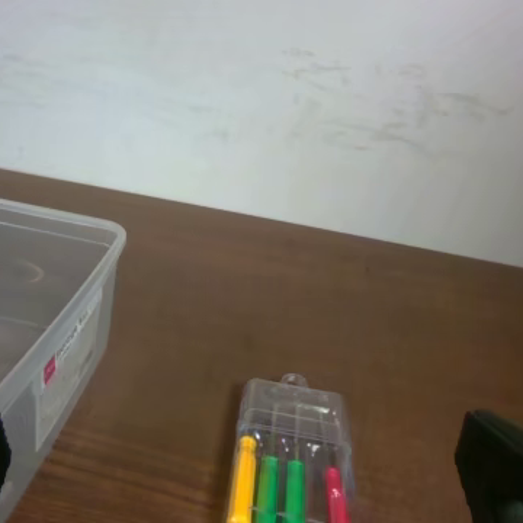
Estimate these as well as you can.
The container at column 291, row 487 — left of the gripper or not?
No

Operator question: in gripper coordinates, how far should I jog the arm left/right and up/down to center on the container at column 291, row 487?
1.3 inches to the right / 6.3 inches down

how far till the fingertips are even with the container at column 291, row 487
Approximately 4.7 inches

